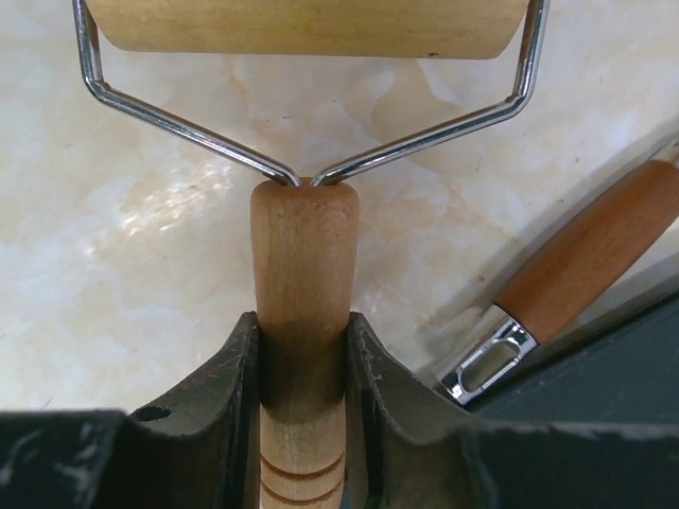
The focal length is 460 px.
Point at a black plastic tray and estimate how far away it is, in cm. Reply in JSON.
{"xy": [673, 368], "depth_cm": 20.1}
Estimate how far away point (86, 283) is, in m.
0.171
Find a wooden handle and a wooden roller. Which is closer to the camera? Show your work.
Wooden handle: pixel (610, 233), depth ≈ 15.8 cm
Wooden roller: pixel (448, 29), depth ≈ 9.8 cm
Compare the depths: 9.8 < 15.8
Answer: wooden roller
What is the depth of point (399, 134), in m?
0.165
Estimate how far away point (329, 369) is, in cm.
12.6
